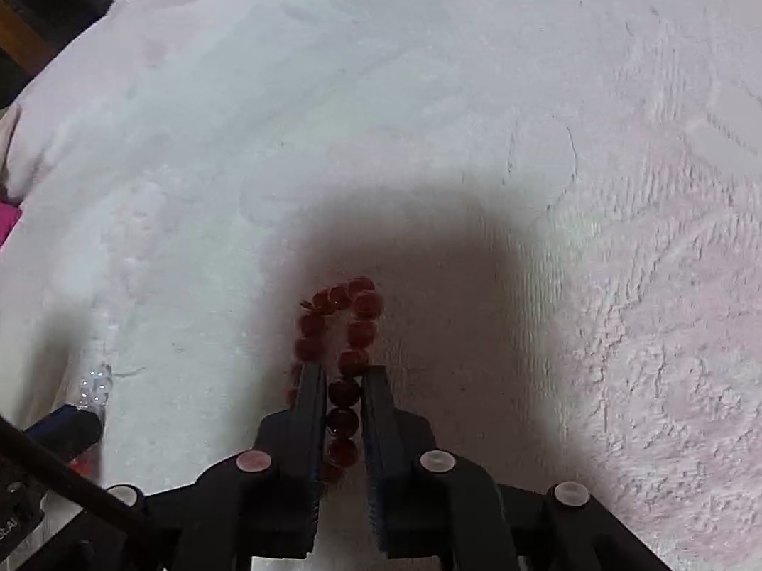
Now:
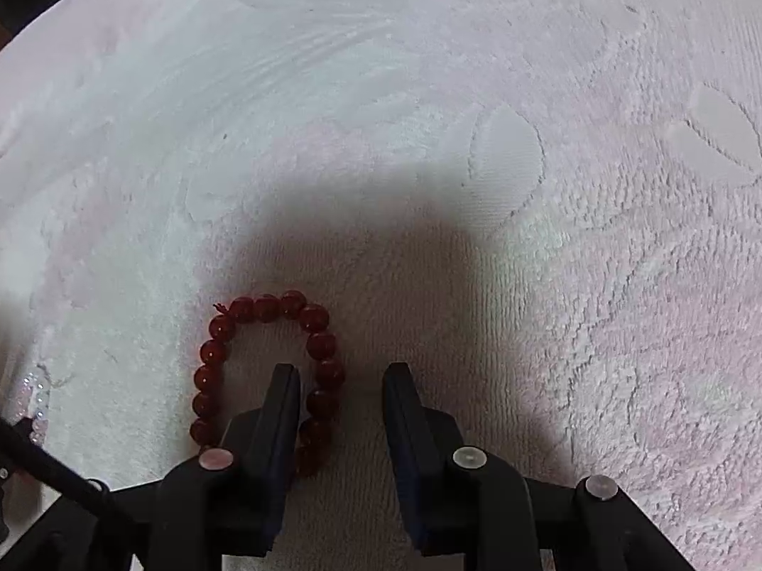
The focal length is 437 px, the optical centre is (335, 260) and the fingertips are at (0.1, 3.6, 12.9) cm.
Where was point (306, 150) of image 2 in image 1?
[360, 154]
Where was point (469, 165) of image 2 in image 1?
[508, 165]
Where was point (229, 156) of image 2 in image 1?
[287, 161]
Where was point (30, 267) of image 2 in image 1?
[91, 269]
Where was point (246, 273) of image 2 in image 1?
[307, 267]
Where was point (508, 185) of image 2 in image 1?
[544, 181]
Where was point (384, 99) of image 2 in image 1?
[430, 105]
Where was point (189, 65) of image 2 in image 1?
[240, 77]
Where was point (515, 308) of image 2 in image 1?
[553, 292]
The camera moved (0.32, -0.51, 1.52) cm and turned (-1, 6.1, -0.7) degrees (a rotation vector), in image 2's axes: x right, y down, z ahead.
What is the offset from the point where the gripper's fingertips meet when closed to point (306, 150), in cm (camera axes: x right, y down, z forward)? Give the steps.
Same point in image 1: (360, 154)
Lens distortion: small
With the camera's turn undone = (360, 154) rotated by (1, -6.1, 0.7) degrees = (315, 146)
Shift in x = 315 − 306 = 9 px, too small to triangulate
Estimated depth ≈ 17.9 cm
Right of the camera = (x − centre x) × depth / focal length = (306 − 335) × 17.9 / 437 = -1.2 cm
Down from the camera = (y − centre y) × depth / focal length = (150 − 260) × 17.9 / 437 = -4.5 cm
Offset = (right, down, depth) − fingertips = (-1.2, -4.5, 17.9) − (0.1, 3.6, 12.9) = (-1.3, -8.1, 5.0) cm
Between the fingers? no
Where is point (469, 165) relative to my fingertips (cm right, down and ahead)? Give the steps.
Same point in image 1: (508, 165)
Lens distortion: too large to triangulate
Estimated depth ≈ 14.8 cm
Right of the camera ≈ 4.8 cm
Down from the camera ≈ -3.4 cm
Offset = (right, down, depth) − fingertips = (4.8, -3.4, 14.8) − (0.1, 3.6, 12.9) = (4.7, -7.0, 1.9) cm
Between the fingers? no
